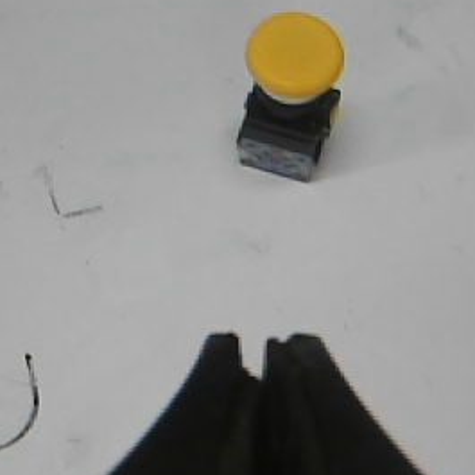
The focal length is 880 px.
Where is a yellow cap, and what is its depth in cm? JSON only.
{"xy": [294, 54], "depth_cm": 33.5}
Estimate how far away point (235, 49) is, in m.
0.43
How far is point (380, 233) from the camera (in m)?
0.39
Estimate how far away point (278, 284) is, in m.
0.37
